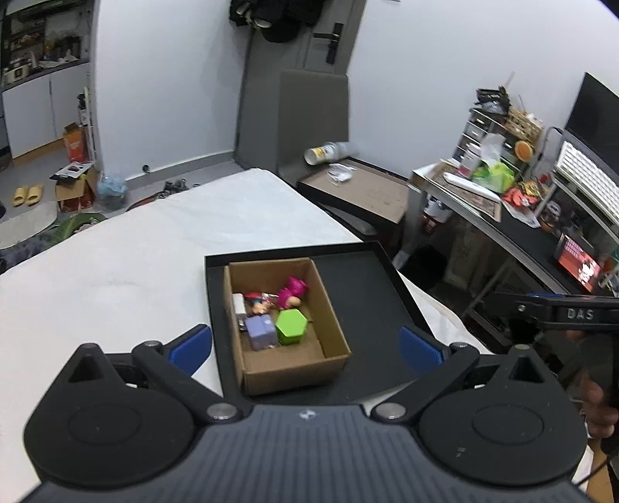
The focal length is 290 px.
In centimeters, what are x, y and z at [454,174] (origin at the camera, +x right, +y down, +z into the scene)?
(39.7, -22.8, 68.2)

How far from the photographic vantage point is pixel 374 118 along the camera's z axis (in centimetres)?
110.2

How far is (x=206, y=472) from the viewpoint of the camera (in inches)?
1.56

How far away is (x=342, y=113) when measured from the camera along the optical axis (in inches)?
44.95

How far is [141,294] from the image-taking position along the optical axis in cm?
51.0

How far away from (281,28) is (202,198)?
3.363ft

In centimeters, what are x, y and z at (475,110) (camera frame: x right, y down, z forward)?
(51.7, -45.8, 69.3)

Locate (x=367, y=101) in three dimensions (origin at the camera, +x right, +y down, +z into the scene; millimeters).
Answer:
(258, -672, 1088)

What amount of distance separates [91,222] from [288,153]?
3.559 ft

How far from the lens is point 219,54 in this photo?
52.03 inches

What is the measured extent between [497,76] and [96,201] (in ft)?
6.30

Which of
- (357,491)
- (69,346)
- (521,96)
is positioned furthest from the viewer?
(521,96)

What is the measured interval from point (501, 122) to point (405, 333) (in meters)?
0.88

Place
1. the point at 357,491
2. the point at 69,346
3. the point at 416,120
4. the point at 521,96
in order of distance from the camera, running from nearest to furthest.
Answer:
the point at 357,491 → the point at 69,346 → the point at 521,96 → the point at 416,120

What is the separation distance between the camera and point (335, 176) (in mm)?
1045

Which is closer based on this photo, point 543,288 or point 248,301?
point 248,301

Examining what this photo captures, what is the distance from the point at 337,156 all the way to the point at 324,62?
515mm

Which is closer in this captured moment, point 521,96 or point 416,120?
point 521,96

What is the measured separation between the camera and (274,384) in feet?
1.30

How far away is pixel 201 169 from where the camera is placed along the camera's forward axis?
1776 millimetres

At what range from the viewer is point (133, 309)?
0.48 metres

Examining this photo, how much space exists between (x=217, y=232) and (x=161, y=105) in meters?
1.18

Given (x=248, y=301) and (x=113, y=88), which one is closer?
(x=248, y=301)
